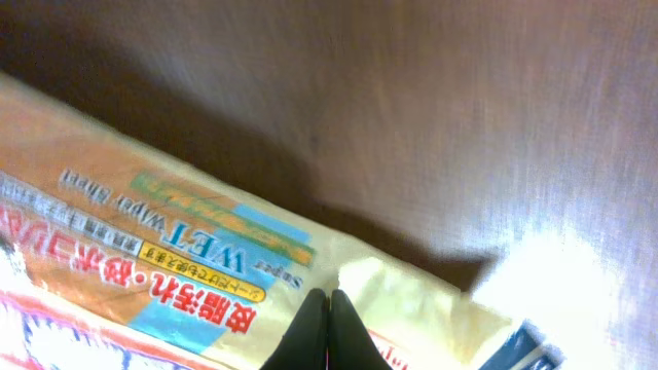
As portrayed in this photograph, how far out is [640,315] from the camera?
10.0cm

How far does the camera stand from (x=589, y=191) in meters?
0.09

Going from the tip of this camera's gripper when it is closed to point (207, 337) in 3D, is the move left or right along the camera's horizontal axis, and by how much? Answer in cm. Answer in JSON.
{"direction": "left", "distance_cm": 3.7}

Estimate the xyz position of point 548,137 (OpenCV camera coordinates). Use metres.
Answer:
(0.058, -0.012, 0.086)

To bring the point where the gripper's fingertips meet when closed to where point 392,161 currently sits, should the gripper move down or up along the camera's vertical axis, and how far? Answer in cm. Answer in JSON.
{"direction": "up", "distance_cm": 4.1}

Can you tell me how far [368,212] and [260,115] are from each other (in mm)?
44

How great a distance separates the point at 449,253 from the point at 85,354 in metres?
0.12

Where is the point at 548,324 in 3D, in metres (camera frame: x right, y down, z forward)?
(0.072, 0.046, 0.108)

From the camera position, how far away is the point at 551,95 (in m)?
0.08

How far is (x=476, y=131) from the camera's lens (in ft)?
0.29

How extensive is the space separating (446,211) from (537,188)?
0.081 ft

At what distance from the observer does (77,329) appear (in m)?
0.11

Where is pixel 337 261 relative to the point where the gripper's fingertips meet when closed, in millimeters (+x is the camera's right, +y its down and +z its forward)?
(4, -11, 9)

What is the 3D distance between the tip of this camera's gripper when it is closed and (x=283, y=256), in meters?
0.02

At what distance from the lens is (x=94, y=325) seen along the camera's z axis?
10.5cm

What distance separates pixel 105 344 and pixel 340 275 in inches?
3.16

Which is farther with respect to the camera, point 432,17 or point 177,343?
point 177,343

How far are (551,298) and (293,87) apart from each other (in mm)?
102

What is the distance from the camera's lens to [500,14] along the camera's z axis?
0.254ft

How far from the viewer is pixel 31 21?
102 mm

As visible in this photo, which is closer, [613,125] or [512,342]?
[613,125]

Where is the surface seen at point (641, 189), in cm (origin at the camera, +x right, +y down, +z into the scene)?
(8.2, 0.2, 8.6)

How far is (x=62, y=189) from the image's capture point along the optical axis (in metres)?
0.10
